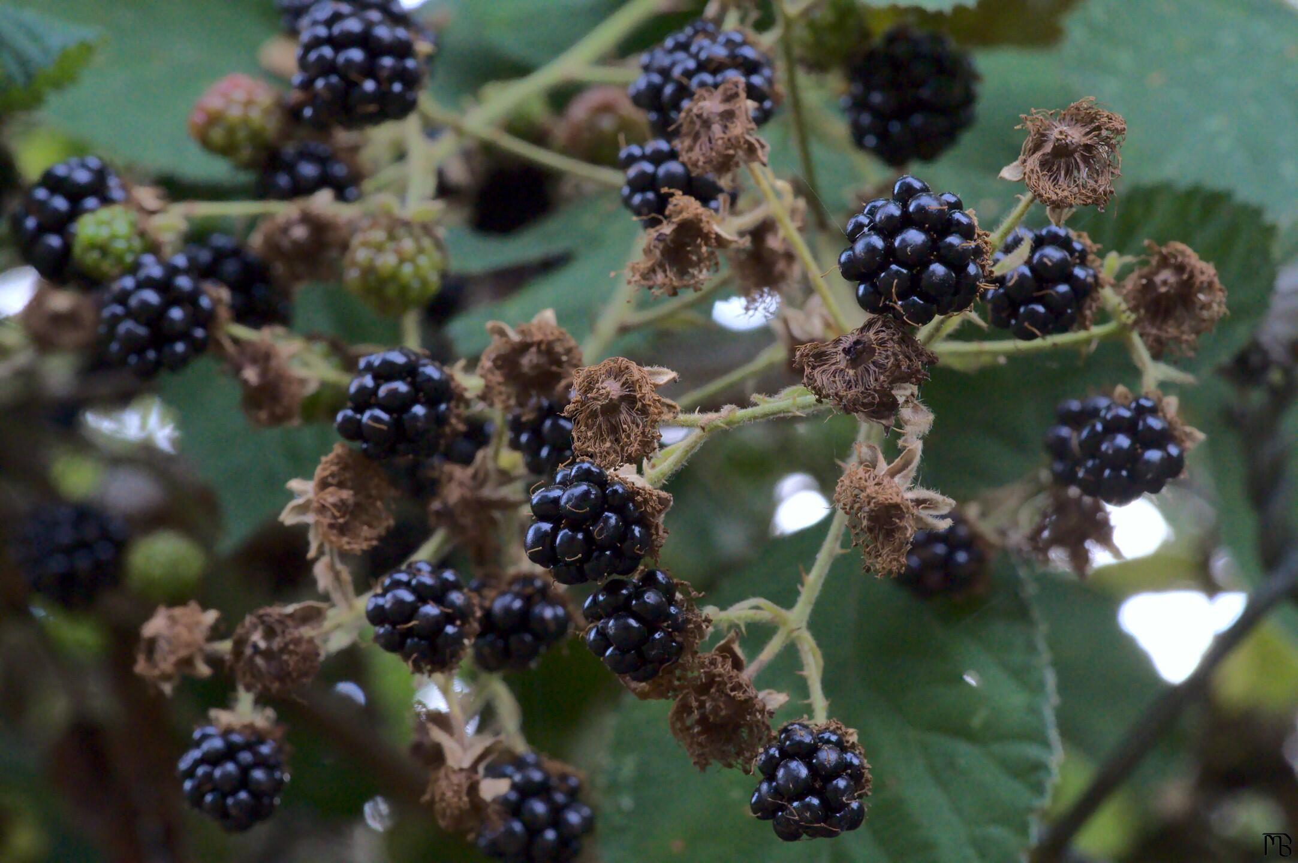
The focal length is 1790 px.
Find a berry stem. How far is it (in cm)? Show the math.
Pixel: (798, 246)
Edge pixels: (752, 162), (846, 331)
Size in pixels = √((846 - 752)² + (331 - 162)²) = 193 px
Actual size ≈ 2.7 cm
Distance from the camera = focal length × actual size / size in pixels = 1790 × 2.7 / 193 = 25.0 cm
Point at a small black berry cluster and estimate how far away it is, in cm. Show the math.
Pixel: (1114, 448)
Edge pixels: (1047, 438), (1184, 457)
Size in pixels = √((1184 - 1047)² + (457 - 438)²) = 138 px
Actual size ≈ 1.9 cm
Distance from the camera = focal length × actual size / size in pixels = 1790 × 1.9 / 138 = 24.6 cm
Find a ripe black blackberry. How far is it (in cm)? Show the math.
Pixel: (914, 255)
Edge pixels: (846, 231), (981, 278)
Size in pixels = √((981 - 846)² + (278 - 231)²) = 143 px
Actual size ≈ 1.8 cm
Distance from the camera = focal length × actual size / size in pixels = 1790 × 1.8 / 143 = 22.5 cm
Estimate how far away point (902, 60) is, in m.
0.304
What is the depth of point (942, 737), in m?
0.275
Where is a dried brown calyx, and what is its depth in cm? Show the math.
Pixel: (866, 369)
Edge pixels: (795, 366), (936, 361)
Size in pixels = √((936 - 795)² + (366 - 361)²) = 141 px
Actual size ≈ 1.7 cm
Distance from the camera = focal length × actual size / size in pixels = 1790 × 1.7 / 141 = 21.6 cm
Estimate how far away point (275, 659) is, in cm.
25.6
